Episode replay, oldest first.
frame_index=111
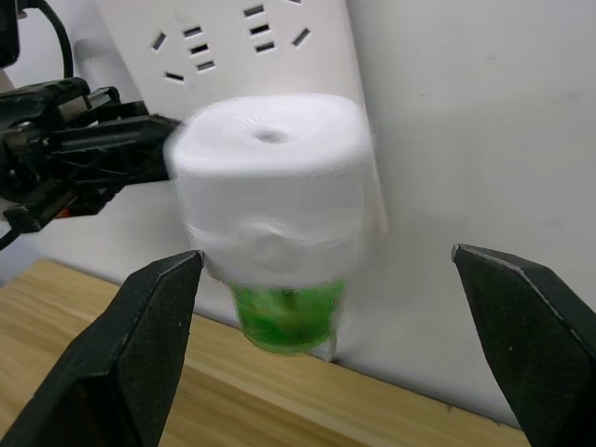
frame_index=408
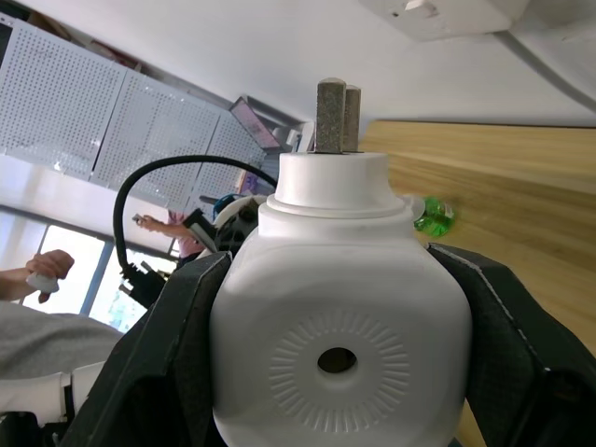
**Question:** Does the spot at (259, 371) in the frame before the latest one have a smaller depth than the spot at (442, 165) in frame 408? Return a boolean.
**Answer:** True

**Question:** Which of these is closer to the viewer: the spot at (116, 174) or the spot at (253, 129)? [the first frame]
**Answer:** The spot at (253, 129).

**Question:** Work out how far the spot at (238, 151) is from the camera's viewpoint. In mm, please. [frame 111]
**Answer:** Roughly 92 millimeters.

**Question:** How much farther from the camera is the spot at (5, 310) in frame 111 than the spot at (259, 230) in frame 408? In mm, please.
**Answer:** 376 millimeters.

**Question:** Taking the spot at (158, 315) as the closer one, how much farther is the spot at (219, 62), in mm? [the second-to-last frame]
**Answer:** Roughly 66 millimeters.

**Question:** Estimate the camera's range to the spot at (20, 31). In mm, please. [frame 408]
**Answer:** Roughly 1255 millimeters.

